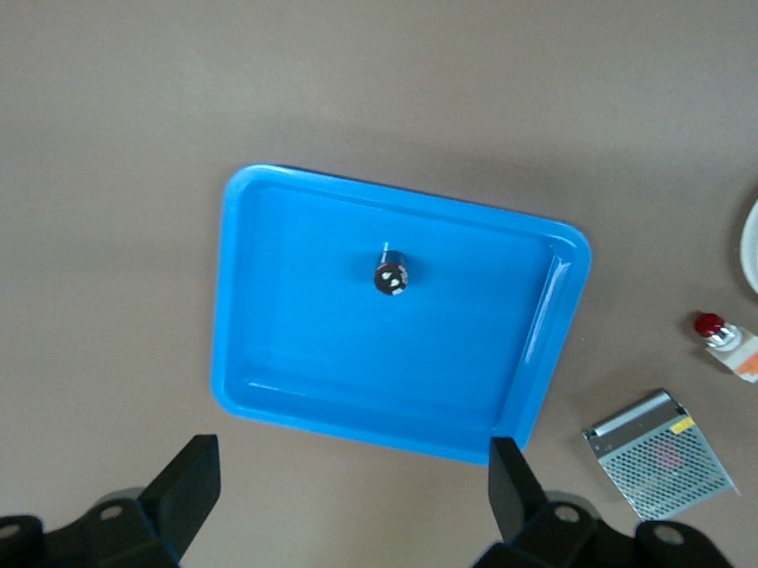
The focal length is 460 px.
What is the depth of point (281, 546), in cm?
57.6
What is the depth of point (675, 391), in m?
0.481
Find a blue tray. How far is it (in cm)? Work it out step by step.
Pixel: (438, 367)
Edges: (218, 283), (560, 351)
Apparent size = sqrt((560 - 218)^2 + (351 - 283)^2) = 349 px
Physical size ≈ 33.2 cm
Depth = focal length * physical size / apparent size = 460 * 33.2 / 349 = 43.8 cm
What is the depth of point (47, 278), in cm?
47.2
